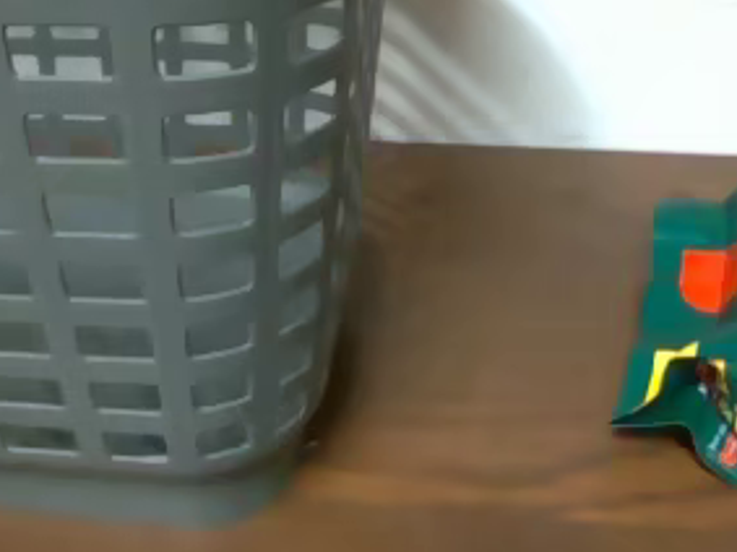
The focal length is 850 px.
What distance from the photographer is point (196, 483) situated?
30.2 cm

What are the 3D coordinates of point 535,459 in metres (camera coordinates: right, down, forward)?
(0.068, 0.075, 0.351)

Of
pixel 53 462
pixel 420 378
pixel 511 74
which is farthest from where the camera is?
pixel 511 74

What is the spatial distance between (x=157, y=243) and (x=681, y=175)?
45.2cm

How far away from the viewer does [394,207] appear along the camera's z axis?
542 millimetres

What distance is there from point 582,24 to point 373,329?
285 mm

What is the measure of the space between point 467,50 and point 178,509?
0.395m

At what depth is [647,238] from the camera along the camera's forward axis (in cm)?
50.8

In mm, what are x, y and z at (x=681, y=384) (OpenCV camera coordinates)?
(127, 44, 348)

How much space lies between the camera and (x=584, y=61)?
58.7 centimetres

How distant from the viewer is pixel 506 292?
456 millimetres

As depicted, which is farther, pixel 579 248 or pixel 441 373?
pixel 579 248

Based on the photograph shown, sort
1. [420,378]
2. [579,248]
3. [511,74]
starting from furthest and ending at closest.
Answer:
[511,74] → [579,248] → [420,378]

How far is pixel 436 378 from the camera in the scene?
15.56 inches

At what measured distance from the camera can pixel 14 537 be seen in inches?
12.33

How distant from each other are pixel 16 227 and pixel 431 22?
414 millimetres

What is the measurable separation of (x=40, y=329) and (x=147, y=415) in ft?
0.141

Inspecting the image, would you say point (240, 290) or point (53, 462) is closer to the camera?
point (240, 290)

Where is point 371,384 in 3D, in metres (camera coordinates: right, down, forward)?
(0.001, 0.049, 0.391)

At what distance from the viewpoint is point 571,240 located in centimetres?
50.4

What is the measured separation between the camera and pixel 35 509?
323mm

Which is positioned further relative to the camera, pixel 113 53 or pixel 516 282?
pixel 516 282

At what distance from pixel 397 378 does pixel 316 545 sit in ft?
0.336
